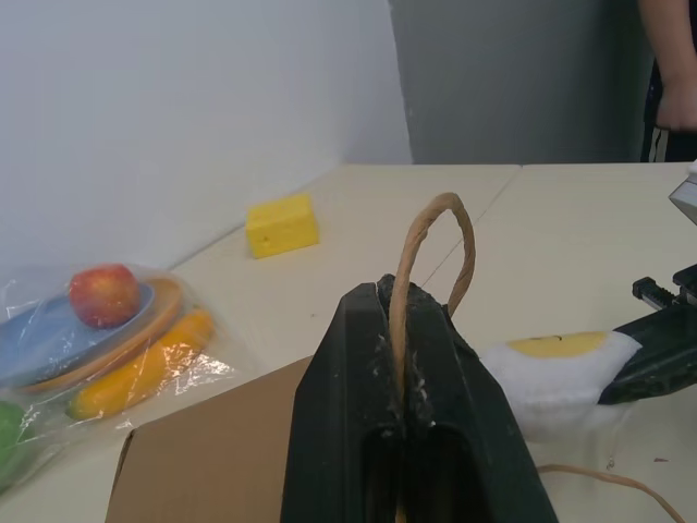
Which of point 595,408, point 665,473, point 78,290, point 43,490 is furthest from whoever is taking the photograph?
point 78,290

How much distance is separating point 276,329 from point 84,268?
0.283 m

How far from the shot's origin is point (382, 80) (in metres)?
0.987

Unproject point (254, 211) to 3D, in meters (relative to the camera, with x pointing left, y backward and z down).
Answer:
(0.145, -0.666, -0.079)

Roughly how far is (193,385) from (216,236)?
14.61 inches

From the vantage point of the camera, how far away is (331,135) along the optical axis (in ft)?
2.917

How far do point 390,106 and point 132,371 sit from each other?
84.5 centimetres

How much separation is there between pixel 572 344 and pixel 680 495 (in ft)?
0.407

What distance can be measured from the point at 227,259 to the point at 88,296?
0.217 meters

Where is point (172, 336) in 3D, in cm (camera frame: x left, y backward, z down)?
(17.5, -42.8, 7.3)

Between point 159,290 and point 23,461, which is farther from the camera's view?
point 159,290

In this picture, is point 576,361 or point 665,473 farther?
point 665,473

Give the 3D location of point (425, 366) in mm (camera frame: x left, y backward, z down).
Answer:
(-11, -62, 15)

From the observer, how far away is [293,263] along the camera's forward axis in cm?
58.9

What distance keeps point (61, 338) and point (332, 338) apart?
17.38 inches

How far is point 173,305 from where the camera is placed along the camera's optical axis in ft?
1.528

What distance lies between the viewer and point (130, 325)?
43.0cm

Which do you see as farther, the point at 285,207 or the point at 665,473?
the point at 285,207

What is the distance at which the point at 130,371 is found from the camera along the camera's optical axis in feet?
1.300

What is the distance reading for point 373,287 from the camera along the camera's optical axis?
0.085 meters

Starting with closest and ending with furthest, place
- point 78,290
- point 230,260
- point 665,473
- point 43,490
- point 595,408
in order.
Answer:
point 595,408
point 665,473
point 43,490
point 78,290
point 230,260

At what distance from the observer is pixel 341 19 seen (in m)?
0.850

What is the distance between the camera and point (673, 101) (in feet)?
2.713
